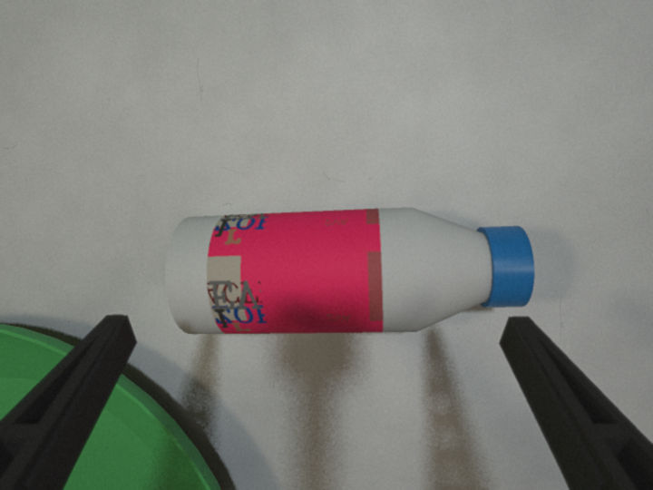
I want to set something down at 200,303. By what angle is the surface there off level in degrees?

About 15°.

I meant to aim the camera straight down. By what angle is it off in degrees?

About 9°.

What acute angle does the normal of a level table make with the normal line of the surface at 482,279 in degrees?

About 24°.

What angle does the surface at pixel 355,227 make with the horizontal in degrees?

About 50°.

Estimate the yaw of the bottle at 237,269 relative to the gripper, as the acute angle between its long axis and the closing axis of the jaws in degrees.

About 3°.

